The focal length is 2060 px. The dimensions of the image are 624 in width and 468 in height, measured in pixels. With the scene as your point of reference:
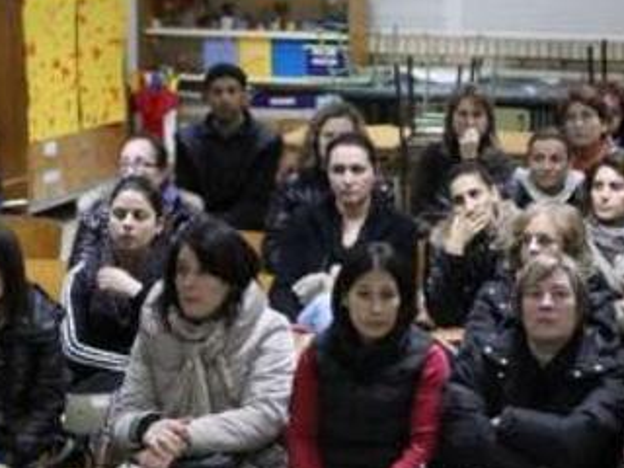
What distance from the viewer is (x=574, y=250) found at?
6.36 metres

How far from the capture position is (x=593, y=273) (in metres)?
6.12

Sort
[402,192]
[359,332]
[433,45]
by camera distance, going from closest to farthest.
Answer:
1. [359,332]
2. [402,192]
3. [433,45]

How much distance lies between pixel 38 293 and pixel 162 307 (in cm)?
64

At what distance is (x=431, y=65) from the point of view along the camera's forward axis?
13545mm

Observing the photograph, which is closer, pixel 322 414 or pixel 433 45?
pixel 322 414

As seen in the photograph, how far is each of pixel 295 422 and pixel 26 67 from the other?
7045 mm

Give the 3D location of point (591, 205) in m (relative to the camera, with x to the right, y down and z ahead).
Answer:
(1.03, -0.10, 7.55)

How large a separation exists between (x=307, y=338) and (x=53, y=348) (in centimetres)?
99

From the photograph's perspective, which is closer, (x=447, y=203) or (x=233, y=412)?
(x=233, y=412)

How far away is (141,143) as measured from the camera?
8.08 metres

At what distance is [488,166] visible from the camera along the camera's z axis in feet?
28.7

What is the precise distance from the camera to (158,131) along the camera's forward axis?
44.3 feet

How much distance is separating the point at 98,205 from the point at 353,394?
200 centimetres

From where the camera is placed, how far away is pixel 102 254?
23.0ft

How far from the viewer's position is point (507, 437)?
5.49 m

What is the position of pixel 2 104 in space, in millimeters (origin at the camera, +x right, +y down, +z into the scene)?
(-1852, -777, 12349)

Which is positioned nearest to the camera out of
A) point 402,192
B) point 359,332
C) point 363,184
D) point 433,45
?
point 359,332

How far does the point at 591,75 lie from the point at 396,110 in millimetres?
1382

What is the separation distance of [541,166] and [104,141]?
574cm

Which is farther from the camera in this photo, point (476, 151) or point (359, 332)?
point (476, 151)

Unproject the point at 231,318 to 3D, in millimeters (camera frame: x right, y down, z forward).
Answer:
(-231, 242, 5888)

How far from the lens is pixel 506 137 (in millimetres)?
11625
